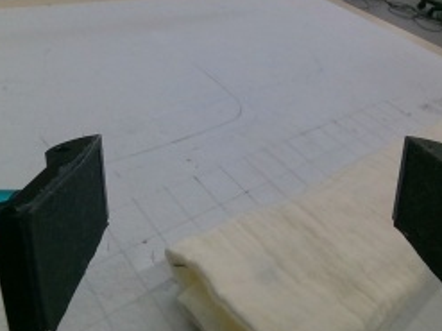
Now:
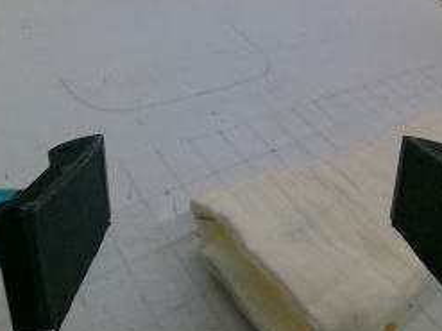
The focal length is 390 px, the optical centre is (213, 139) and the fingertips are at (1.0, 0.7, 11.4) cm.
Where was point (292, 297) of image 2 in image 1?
out of view
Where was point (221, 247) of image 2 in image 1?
[195, 293]
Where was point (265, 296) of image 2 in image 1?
out of view
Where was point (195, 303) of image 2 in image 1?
out of view
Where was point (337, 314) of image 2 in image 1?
out of view
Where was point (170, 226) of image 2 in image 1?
[148, 274]
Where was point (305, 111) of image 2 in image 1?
[276, 151]
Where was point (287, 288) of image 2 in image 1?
out of view
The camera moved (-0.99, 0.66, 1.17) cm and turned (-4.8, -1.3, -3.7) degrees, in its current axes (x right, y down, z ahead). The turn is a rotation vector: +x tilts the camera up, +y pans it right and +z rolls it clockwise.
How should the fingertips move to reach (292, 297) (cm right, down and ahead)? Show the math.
Same point in image 1: out of view, so can't triangulate
Depth by eye ≈ 12.0 cm
Right of the camera = (x - centre x) * depth / focal length = (292 - 213) * 12.0 / 390 = 2.4 cm
Down from the camera = (y - centre y) * depth / focal length = (297 - 139) * 12.0 / 390 = 4.9 cm
From the fingertips = (right, down, depth) - fingertips = (2.4, 4.9, 12.0) - (1.0, 0.7, 11.4) = (1.4, 4.2, 0.6) cm
Between the fingers? no
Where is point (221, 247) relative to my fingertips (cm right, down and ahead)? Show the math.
Same point in image 1: (195, 293)
Lens distortion: small
Without the rotation = (195, 293) rotated by (4.8, 1.3, 3.7) degrees = (196, 255)
Disparity in x = 196 - 221 = -25 px
Pixels from centre = 196 - 213 = -17 px
Depth = (focal length * move right - pixels from centre * move ahead) / disparity = (390 * (-0.99) - (-17) * 1.17) / (-25) = (-386.1 - (-19.89)) / (-25) = -366.21 / (-25) = 14.6 cm
Right of the camera = (x - centre x) * depth / focal length = (221 - 213) * 14.6 / 390 = 0.3 cm
Down from the camera = (y - centre y) * depth / focal length = (247 - 139) * 14.6 / 390 = 4.0 cm
From the fingertips = (right, down, depth) - fingertips = (0.3, 4.0, 14.6) - (1.0, 0.7, 11.4) = (-0.7, 3.3, 3.2) cm
Between the fingers? no
